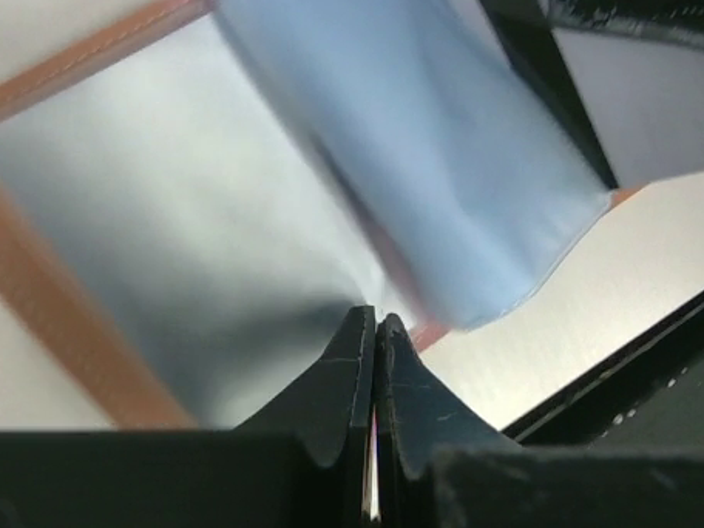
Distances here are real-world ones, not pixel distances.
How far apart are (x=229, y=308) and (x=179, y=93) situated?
4.9 cm

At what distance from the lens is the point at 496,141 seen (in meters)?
0.15

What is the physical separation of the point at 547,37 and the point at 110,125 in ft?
0.32

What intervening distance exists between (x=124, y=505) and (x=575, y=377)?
0.18 meters

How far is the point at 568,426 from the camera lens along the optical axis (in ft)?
0.63

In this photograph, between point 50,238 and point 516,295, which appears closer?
point 50,238

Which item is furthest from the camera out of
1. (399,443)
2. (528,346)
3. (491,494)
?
(528,346)

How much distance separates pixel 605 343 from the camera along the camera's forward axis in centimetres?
18.9

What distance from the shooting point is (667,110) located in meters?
0.13

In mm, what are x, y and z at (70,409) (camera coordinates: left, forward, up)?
(63, 136, -33)

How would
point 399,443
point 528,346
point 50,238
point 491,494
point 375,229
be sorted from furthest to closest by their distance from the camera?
point 528,346 > point 375,229 > point 50,238 > point 399,443 > point 491,494

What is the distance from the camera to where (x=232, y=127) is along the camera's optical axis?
13.4 centimetres

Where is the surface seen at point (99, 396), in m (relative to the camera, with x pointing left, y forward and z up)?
(0.057, 0.137, -0.030)

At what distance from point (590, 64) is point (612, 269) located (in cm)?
7.4

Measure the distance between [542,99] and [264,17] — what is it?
2.70 inches

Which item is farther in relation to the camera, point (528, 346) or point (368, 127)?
point (528, 346)

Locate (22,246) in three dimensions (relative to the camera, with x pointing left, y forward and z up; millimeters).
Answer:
(68, 125, 4)

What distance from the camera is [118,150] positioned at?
0.13 meters

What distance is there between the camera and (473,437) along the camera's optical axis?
0.08 metres

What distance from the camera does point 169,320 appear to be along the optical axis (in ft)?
0.45

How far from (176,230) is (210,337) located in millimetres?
26

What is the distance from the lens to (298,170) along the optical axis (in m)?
0.14

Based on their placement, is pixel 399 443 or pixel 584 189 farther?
pixel 584 189
